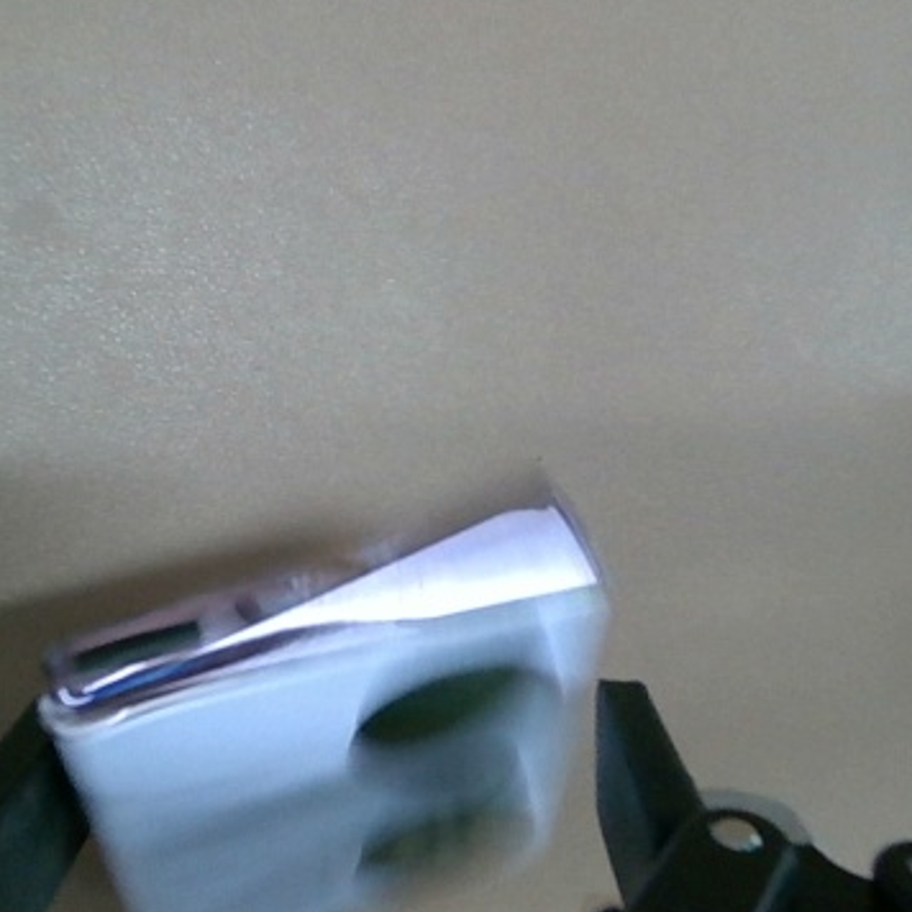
Query: How far would my fingertips travel in a straight line to get to the lilac phone at column 326, row 741, in inches? Use a full sentence.
Result: The separation between the fingertips and the lilac phone at column 326, row 741 measures 0.9 inches.
